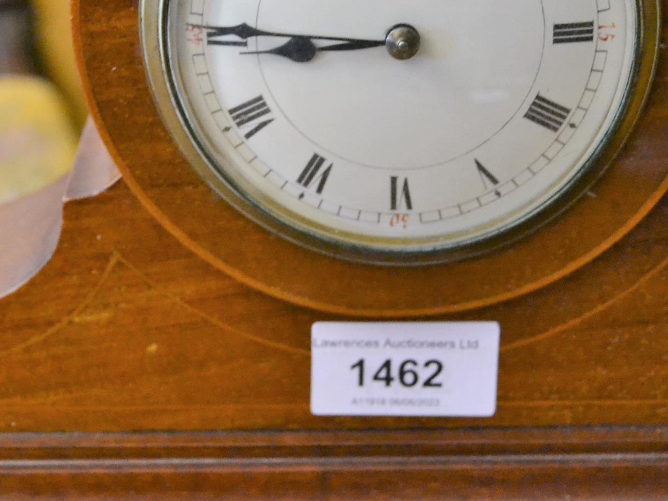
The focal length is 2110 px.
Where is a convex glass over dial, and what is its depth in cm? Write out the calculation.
Pixel: (398, 16)
Endpoints: (147, 28), (653, 0)
Span in pixels = sqrt((653 - 147)^2 + (28 - 0)^2) = 507 px
True span: about 10.3 cm
Distance from the camera = focal length * true span / span in pixels = 2110 * 10.3 / 507 = 42.9 cm
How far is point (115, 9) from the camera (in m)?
0.433
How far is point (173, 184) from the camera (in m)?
0.444
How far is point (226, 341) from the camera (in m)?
0.460
